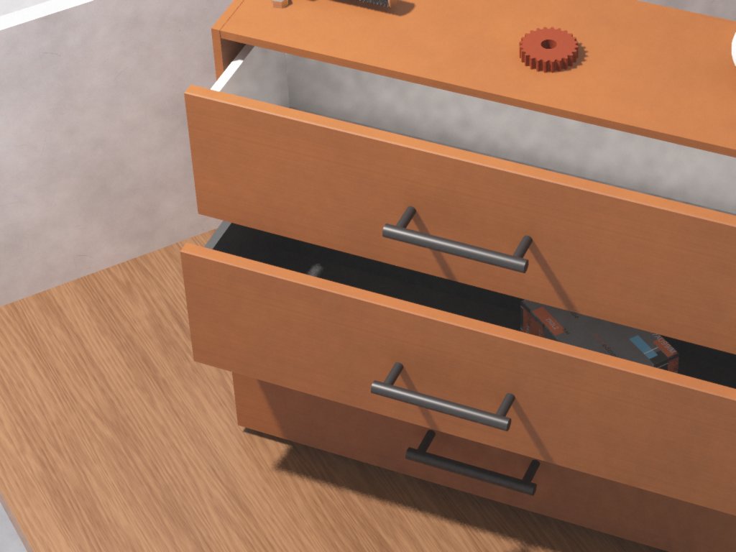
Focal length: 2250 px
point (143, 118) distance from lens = 2.18 m
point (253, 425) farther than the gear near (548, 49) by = 0.29 m
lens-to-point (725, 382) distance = 1.91 m
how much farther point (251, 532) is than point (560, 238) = 0.27 m
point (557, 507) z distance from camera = 1.97 m
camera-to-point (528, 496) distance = 1.98 m
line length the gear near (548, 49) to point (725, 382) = 0.34 m
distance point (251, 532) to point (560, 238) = 0.45 m
